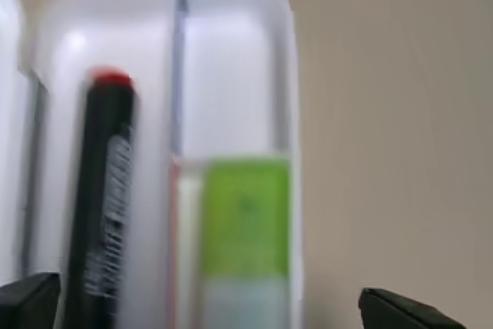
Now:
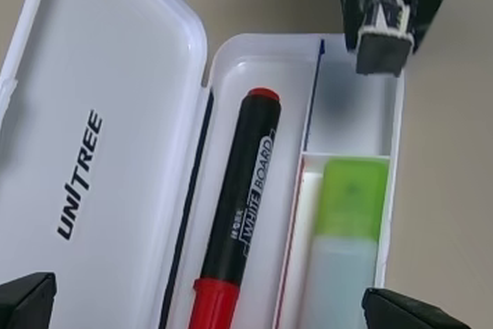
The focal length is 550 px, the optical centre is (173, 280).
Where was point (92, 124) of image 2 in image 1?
out of view
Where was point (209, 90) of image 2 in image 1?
[34, 78]
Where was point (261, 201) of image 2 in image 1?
[126, 232]
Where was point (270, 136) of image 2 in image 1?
[124, 136]
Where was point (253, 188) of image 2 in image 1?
[109, 216]
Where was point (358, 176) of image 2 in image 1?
[253, 187]
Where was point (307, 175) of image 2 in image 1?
[183, 188]
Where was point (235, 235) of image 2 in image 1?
[94, 289]
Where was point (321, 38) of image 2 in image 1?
out of view
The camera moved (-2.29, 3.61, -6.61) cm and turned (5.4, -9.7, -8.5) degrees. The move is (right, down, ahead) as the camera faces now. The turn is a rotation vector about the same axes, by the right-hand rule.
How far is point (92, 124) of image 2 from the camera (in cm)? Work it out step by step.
Match in image 1: out of view, so can't triangulate
Depth ≈ 22.1 cm
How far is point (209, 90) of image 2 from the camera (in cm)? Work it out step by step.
Match in image 1: (34, 78)
Lens distortion: small
Without the rotation = (34, 78) rotated by (-5.4, 9.7, 8.5) degrees = (158, 128)
Shift in x = 158 − 209 = -51 px
Pixels from centre = 158 − 173 = -15 px
Depth = (focal length × move right − pixels from centre × move ahead) / shift = (550 × (-2.29) − (-15) × (-6.61)) / (-51) = (-1259.5 − 99.15) / (-51) = -1358.65 / (-51) = 26.6 cm
